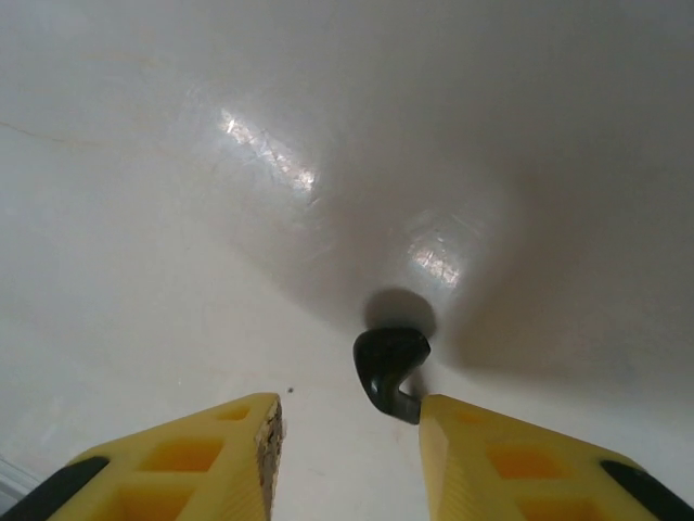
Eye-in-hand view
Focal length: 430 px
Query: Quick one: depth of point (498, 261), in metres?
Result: 0.079 metres
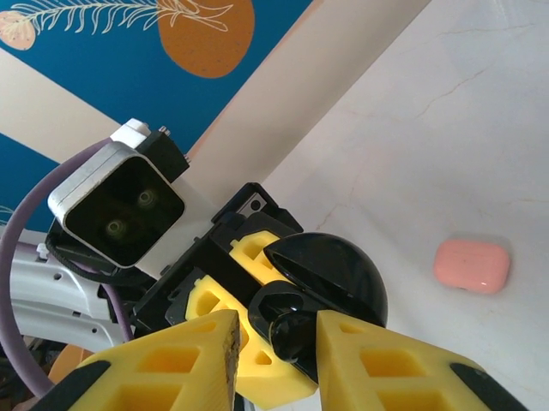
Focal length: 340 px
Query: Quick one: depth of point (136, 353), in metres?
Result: 0.066 metres
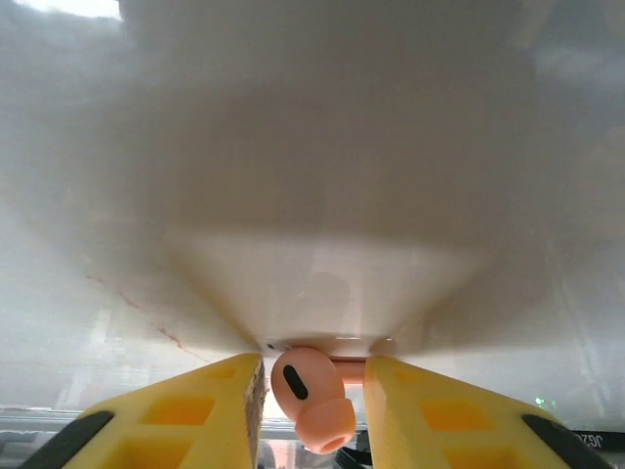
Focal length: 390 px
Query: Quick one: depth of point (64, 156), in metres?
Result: 0.039 metres
